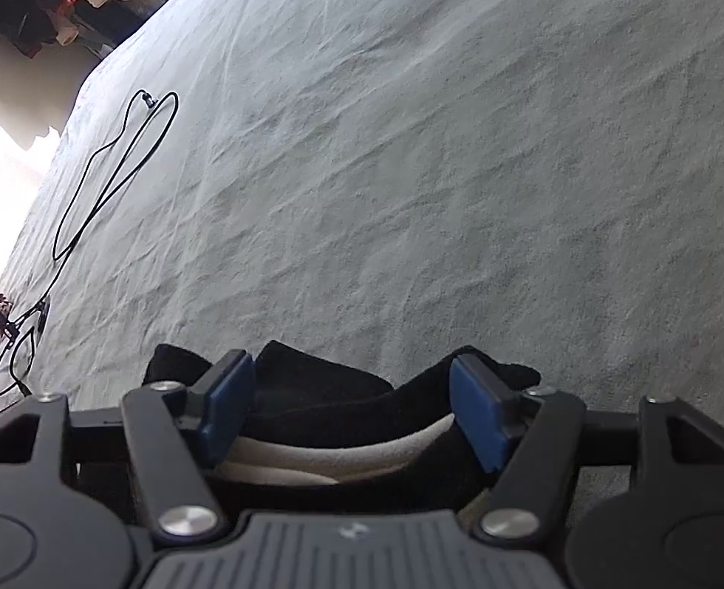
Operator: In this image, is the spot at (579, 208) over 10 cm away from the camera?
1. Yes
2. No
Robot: 1.
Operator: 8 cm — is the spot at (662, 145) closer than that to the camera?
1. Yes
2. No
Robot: 2.
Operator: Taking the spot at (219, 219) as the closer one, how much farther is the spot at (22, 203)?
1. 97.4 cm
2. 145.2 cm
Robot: 2.
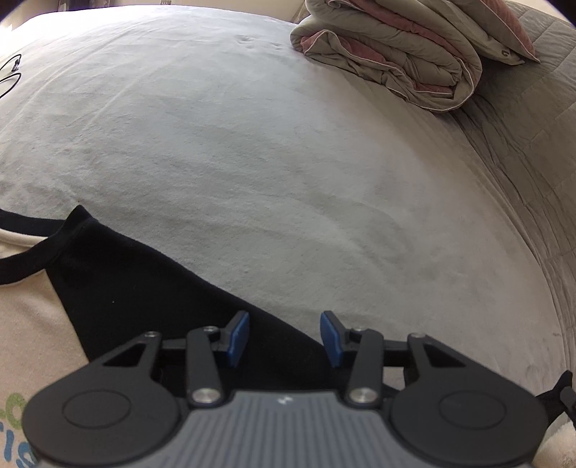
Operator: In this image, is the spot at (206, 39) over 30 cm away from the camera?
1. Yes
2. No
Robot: 1.
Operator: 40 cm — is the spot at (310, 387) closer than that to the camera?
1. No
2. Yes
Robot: 2.
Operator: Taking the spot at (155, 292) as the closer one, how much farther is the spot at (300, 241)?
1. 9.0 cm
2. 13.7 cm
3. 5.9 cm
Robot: 3.
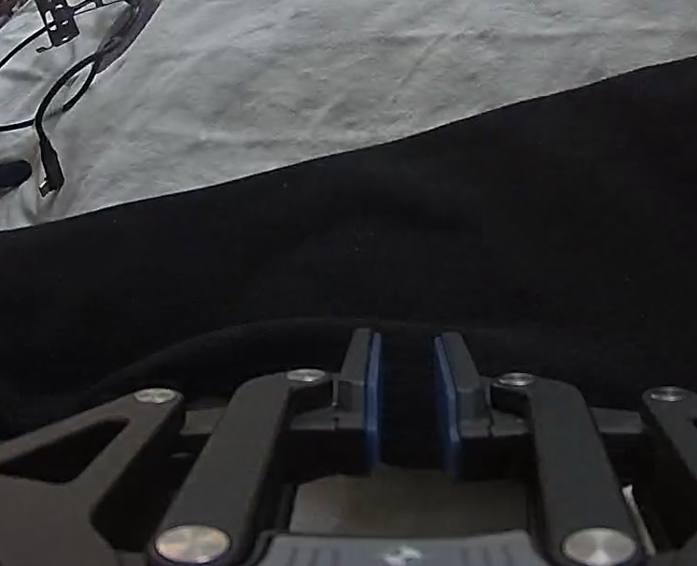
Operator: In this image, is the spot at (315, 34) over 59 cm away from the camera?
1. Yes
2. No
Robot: 2.
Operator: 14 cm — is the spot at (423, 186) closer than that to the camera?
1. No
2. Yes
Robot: 1.
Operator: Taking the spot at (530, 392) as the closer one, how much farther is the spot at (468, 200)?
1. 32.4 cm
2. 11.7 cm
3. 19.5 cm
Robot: 2.
